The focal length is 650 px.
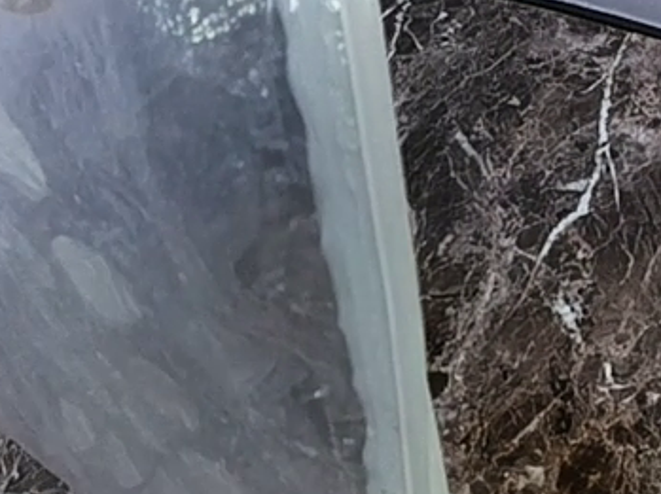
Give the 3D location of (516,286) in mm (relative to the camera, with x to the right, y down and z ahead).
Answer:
(97, 21, 329)

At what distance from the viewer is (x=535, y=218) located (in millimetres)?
349

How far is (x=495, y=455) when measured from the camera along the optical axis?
0.284 metres

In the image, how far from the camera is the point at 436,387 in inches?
12.20

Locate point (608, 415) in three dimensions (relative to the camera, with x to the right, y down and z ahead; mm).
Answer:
(131, 79, 281)

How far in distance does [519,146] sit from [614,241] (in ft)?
0.278

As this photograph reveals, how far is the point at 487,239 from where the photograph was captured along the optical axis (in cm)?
34.8

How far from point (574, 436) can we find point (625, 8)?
0.373 meters

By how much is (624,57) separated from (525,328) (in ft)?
0.701

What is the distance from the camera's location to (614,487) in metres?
0.262

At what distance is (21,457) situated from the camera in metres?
0.335

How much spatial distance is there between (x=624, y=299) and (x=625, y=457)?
82mm

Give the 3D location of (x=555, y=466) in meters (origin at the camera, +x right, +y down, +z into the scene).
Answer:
(0.104, 0.100, 0.274)

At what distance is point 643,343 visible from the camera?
295 mm

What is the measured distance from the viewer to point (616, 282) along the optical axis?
316mm

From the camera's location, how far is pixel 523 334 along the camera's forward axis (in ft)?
1.031

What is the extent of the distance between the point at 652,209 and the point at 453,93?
0.150 meters

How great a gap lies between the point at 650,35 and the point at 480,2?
131 mm
